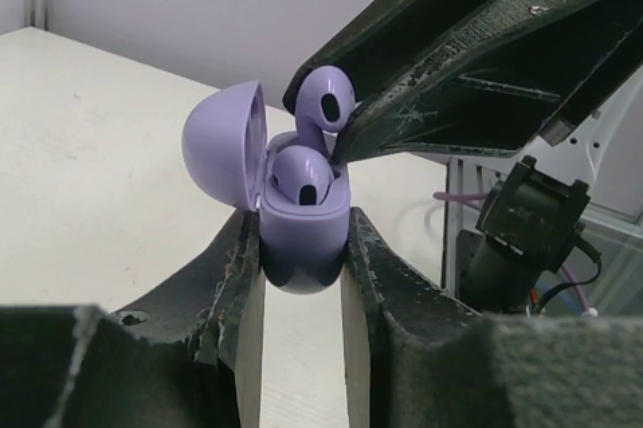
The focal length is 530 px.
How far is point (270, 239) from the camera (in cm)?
11.5
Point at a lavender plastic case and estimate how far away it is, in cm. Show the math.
Pixel: (285, 177)
Opposite edges: (190, 175), (347, 181)
Apparent size = √((347 - 190)² + (181 - 175)²) = 157 px
True size ≈ 3.6 cm
Depth = focal length · true size / apparent size = 530 · 3.6 / 157 = 12.2 cm
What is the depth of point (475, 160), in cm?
81.2
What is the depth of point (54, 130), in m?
0.60
